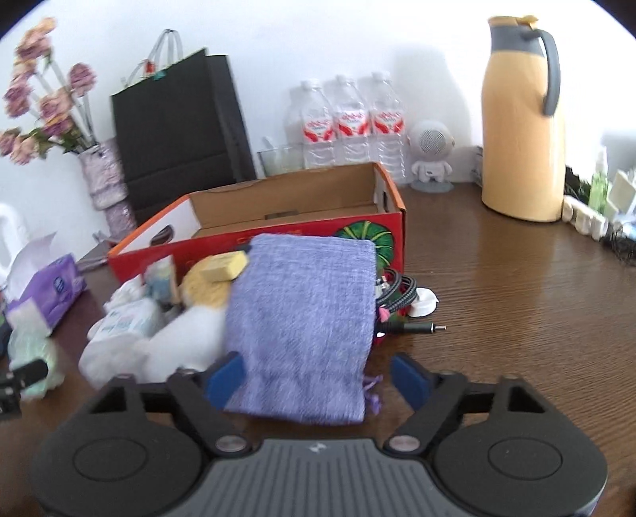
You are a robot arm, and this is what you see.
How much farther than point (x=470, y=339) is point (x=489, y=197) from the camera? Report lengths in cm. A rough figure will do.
Looks like 18 centimetres.

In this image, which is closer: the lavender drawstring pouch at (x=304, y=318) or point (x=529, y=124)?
the lavender drawstring pouch at (x=304, y=318)

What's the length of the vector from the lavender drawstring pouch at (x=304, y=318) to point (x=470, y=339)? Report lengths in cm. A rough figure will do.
Estimated: 12 centimetres.

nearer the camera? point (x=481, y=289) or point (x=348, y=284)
Point (x=348, y=284), I think.

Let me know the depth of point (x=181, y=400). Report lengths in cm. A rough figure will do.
The camera is 7 centimetres from point (x=181, y=400).

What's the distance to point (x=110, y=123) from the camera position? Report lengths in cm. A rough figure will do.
Close to 50 centimetres.

